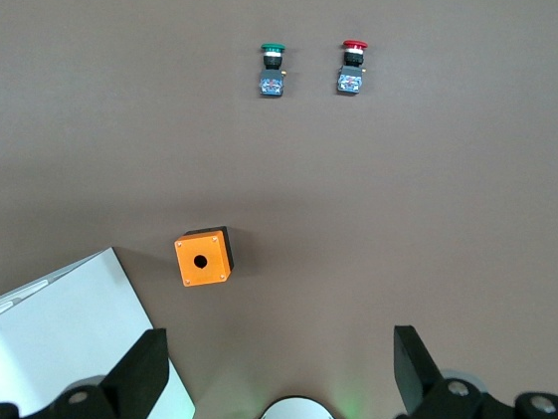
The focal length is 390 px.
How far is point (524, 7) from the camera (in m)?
0.593
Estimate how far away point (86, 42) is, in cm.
62.8
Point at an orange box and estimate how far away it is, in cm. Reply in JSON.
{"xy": [203, 251], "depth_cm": 61.9}
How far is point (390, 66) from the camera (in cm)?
61.7
